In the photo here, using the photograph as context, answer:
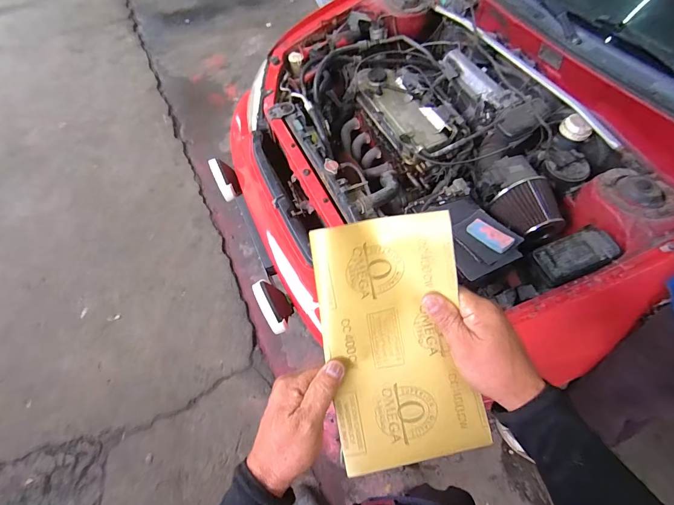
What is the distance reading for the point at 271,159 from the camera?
1262 mm

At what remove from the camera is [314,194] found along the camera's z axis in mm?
1060

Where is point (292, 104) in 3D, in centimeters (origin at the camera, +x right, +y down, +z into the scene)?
(-15.8, -52.4, 123.3)

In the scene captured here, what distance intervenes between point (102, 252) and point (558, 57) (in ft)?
6.492

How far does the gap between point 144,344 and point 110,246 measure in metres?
0.600

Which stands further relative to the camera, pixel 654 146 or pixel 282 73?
pixel 282 73

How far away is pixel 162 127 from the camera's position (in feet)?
6.833

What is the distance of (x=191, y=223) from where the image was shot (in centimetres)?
174.1

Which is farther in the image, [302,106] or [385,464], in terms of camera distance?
[302,106]

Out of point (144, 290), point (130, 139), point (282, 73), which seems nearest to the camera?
point (282, 73)

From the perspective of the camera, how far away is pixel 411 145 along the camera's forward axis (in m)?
1.108

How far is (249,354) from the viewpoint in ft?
4.509

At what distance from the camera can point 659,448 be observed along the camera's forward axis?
130.3cm

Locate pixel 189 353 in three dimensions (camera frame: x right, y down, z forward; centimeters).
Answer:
(-57.4, 39.1, 135.8)

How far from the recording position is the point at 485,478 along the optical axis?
114.3 cm

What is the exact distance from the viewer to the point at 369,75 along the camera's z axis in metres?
1.236

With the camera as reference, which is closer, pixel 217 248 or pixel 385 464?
pixel 385 464

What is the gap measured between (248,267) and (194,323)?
0.327 meters

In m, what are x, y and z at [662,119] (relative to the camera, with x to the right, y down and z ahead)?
(0.876, -0.359, 0.940)

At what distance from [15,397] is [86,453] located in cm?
36.9

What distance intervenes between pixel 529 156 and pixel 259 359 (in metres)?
1.183

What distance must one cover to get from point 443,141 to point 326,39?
2.151 feet

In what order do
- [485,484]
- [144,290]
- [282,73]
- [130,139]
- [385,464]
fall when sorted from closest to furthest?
[385,464]
[485,484]
[282,73]
[144,290]
[130,139]
